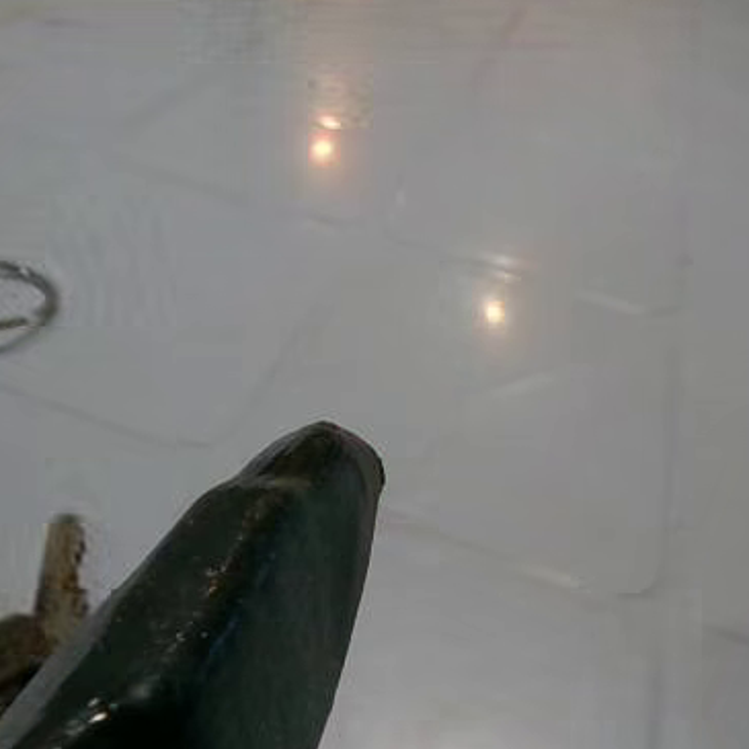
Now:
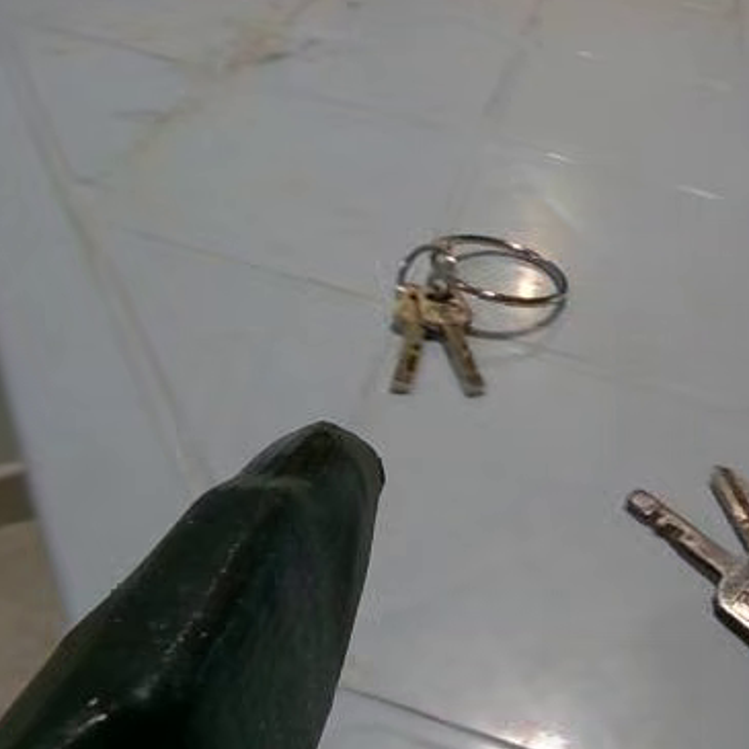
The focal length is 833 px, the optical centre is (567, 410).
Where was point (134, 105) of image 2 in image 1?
out of view
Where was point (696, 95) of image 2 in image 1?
[385, 116]
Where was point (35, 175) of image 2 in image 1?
out of view
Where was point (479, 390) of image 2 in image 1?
out of view
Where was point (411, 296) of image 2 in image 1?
out of view
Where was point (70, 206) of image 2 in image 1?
out of view
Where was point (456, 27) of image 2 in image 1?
[160, 48]
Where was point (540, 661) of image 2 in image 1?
out of view
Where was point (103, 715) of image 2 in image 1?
on the gripper
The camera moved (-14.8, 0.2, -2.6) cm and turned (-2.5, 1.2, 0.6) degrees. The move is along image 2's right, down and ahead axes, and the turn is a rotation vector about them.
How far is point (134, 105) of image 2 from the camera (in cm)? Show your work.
Same point in image 1: out of view, so can't triangulate
Estimated depth ≈ 30.5 cm
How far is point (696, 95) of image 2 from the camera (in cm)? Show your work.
Same point in image 1: (385, 116)
Lens distortion: small
Corrected for the turn = (385, 116) rotated by (2.5, -1.2, -0.6) degrees = (360, 75)
Disparity in x = 360 - 696 = -336 px
Pixels from centre = 360 - 567 = -207 px
Depth = (focal length · move right - pixels from centre · move ahead) / disparity = (833 · (-14.8) - (-207) · (-2.6)) / (-336) = (-12328.4 - 538.2) / (-336) = -12866.6 / (-336) = 38.3 cm
